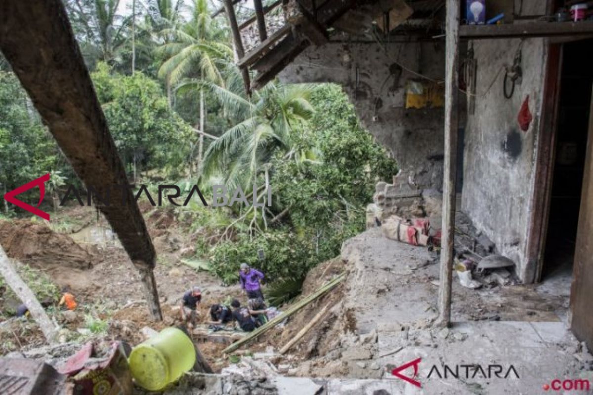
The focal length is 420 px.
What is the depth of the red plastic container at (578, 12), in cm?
375.2
